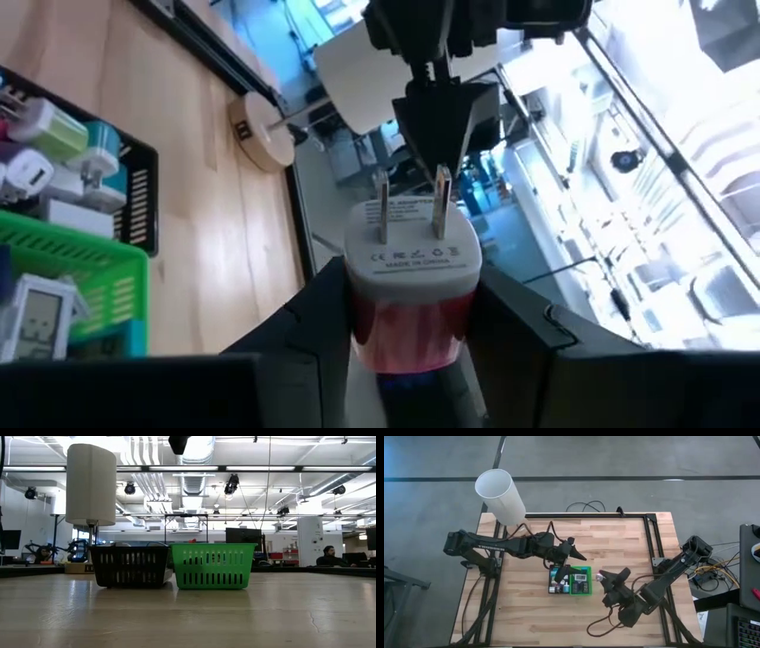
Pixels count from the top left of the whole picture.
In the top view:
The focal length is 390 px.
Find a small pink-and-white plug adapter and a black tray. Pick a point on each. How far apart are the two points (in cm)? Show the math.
Small pink-and-white plug adapter: at (408, 280), depth ≈ 7.9 cm
Black tray: at (145, 196), depth ≈ 33.8 cm
Offset across the image ≈ 21.2 cm
Depth offset = 33.8 - 7.9 = 25.9 cm
Straight-line distance = sqrt(offset across the image^2 + depth offset^2) = sqrt(21.2^2 + 25.9^2) = 33.5 cm
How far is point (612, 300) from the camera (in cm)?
396.1
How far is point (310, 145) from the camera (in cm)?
347.4
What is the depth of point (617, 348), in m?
0.06
